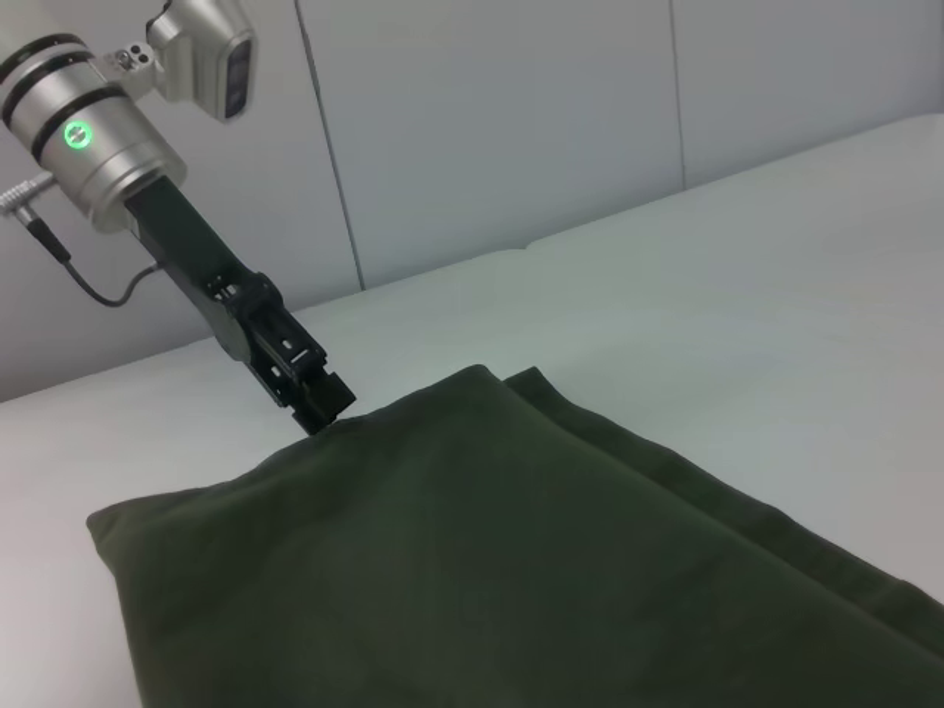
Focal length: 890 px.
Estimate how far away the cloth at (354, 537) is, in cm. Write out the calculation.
True size ≈ 34.6 cm
Opposite edges: (93, 537), (816, 537)
Size in pixels = 816 − 93 = 723 px
Depth = focal length × true size / size in pixels = 890 × 34.6 / 723 = 42.6 cm
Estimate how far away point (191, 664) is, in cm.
34.8
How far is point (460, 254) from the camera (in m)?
0.874
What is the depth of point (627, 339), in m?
0.597
